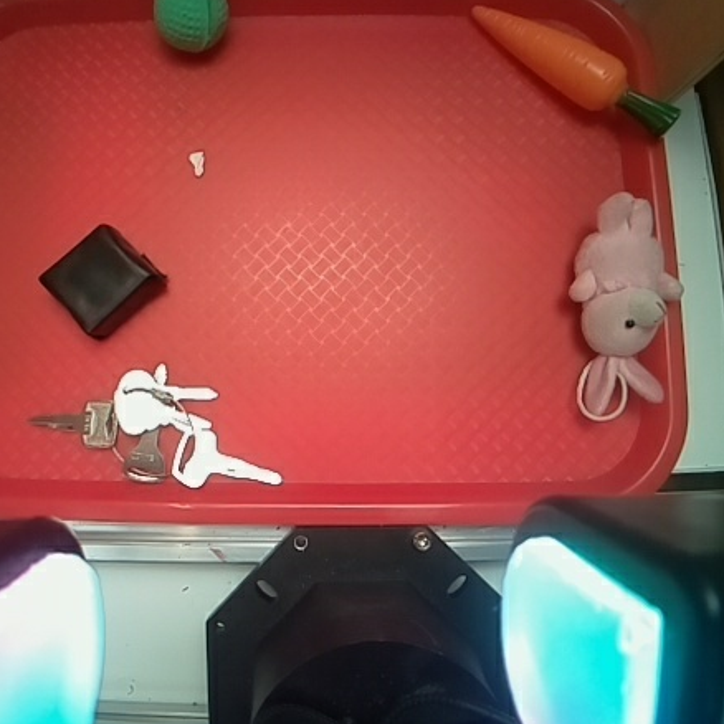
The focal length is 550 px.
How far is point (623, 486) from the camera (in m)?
0.304
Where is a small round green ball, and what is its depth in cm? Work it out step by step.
Location: (189, 9)
Edge pixels: (153, 0), (226, 21)
Size in the image = sqrt((226 - 153)^2 + (21 - 0)^2) = 76 px
True size: about 4.5 cm
Depth = focal length * true size / size in the image = 550 * 4.5 / 76 = 32.6 cm
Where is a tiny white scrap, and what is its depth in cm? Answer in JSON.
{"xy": [197, 161], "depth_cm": 33.1}
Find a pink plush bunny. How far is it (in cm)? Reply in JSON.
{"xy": [625, 300], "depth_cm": 30.0}
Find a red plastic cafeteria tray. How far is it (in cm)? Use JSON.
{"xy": [643, 447], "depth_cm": 31.3}
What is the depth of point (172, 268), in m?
0.327
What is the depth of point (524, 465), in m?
0.318
